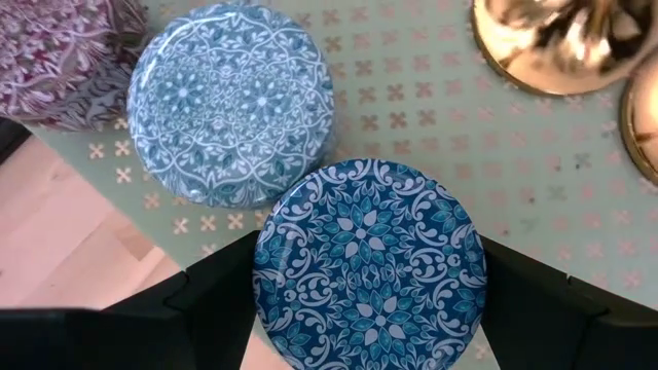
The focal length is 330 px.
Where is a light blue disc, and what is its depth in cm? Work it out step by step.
Location: (227, 103)
Edges: (128, 105), (333, 105)
Size in the image = 333 - 128 = 205 px
Actual size ≈ 6.0 cm
Depth = focal length × actual size / size in the image = 330 × 6.0 / 205 = 9.7 cm
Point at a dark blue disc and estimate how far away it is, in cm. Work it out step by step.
Location: (369, 252)
Edges: (254, 264), (486, 264)
Size in the image = 486 - 254 = 232 px
Actual size ≈ 6.1 cm
Depth = focal length × actual size / size in the image = 330 × 6.1 / 232 = 8.7 cm
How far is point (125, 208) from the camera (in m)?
0.14
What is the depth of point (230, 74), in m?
0.09
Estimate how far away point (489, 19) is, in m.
0.13
